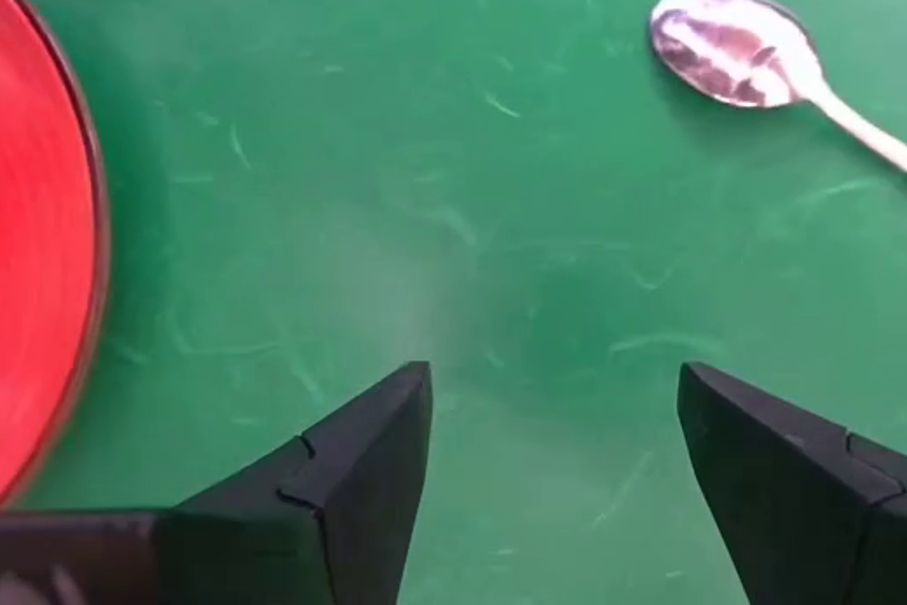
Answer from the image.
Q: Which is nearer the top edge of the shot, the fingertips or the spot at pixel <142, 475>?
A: The fingertips
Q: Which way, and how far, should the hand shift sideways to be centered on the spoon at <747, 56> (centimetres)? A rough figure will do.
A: 7 cm to the right
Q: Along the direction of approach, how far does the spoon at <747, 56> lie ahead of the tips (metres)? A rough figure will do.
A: 0.12 m
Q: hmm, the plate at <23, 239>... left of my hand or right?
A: Left
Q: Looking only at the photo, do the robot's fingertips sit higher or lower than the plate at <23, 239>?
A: Lower
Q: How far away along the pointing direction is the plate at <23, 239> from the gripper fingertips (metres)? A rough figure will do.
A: 0.11 m
